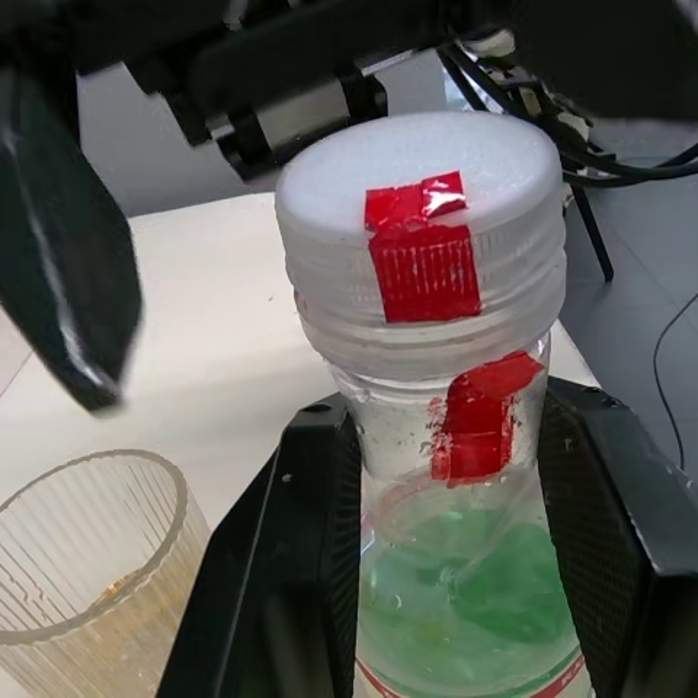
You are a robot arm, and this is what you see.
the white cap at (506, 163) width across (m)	0.033
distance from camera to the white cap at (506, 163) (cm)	6.6
